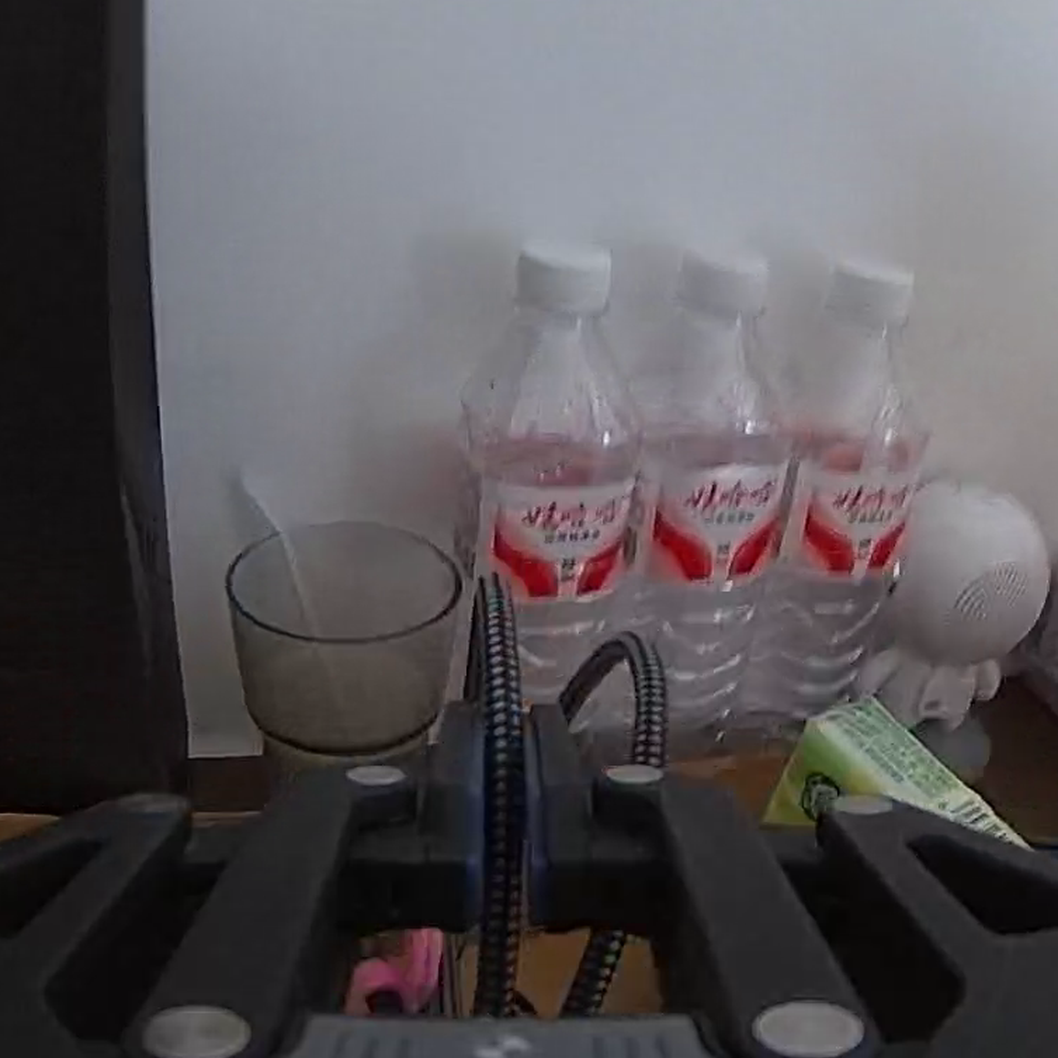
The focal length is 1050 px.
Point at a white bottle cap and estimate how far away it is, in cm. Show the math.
Position in the image: (569, 280)
Edge pixels: (518, 276), (610, 283)
Apparent span = sqrt((610 - 518)^2 + (283 - 276)^2) = 92 px
Physical span: about 3.2 cm
Depth = focal length * physical span / apparent span = 1050 * 3.2 / 92 = 36.5 cm
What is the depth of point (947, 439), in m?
0.468
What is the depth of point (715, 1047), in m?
0.058
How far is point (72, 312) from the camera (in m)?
0.244
